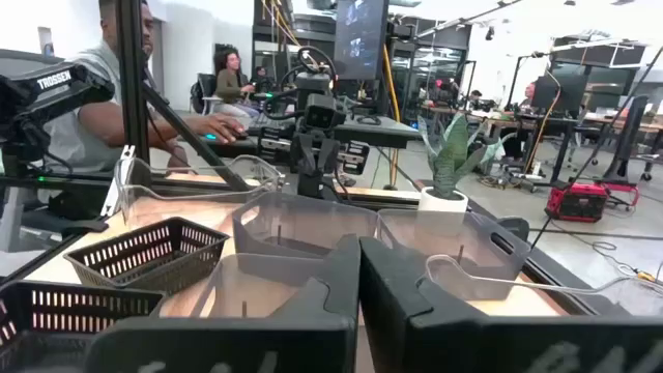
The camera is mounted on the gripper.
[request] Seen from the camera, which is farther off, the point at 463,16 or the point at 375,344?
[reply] the point at 463,16
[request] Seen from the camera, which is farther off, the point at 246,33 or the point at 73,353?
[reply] the point at 246,33
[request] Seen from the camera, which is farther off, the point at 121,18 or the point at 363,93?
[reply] the point at 363,93
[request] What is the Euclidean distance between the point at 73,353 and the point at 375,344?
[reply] 36 cm
